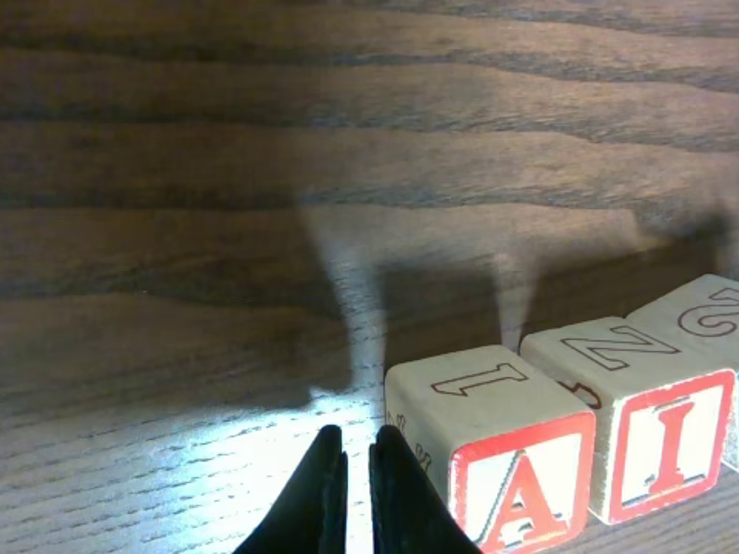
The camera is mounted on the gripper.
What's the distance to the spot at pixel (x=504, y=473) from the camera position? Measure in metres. 0.086
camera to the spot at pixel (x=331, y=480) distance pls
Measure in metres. 0.078
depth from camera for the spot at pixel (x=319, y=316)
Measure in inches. 3.9
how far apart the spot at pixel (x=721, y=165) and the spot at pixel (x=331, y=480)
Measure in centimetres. 11.9
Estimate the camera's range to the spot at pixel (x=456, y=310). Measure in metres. 0.110
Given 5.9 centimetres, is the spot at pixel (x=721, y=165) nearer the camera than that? No.
